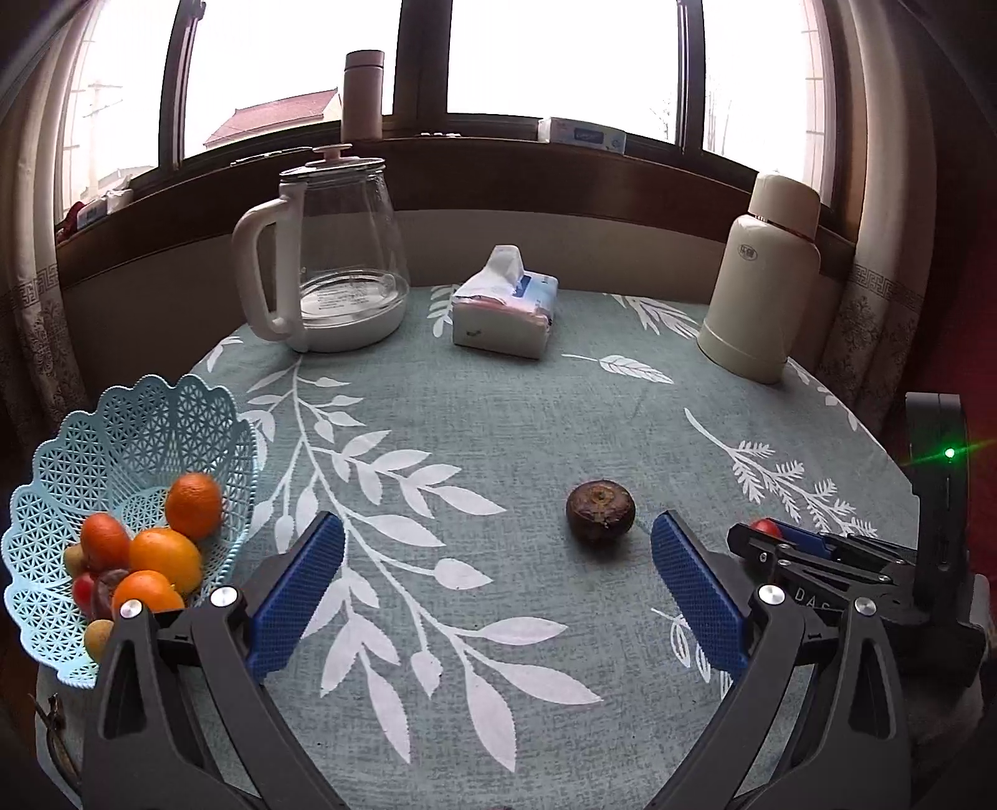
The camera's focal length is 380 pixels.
Which of the dark brown round fruit at [600, 510] or the tissue pack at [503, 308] would throw a shadow covering more area if both stood equally far from a single light?
The tissue pack
To find the small red tomato at [763, 524] in the image after spotting the tissue pack, should I look right or left?
Right
If pixels are streamed from the bottom row upward, does the dark brown round fruit at [600, 510] arrive after the tissue pack?
No
In the camera's image, would moving the tissue pack straight to the right head it toward the small red tomato at [763, 524]?
Yes
Compared with the tissue pack, is the dark brown round fruit at [600, 510] the object that calls for a wider grip from the robot hand?
No
If a radar at the camera scanned the scene, which of the dark brown round fruit at [600, 510] or the tissue pack would give the shorter echo delay?
The dark brown round fruit
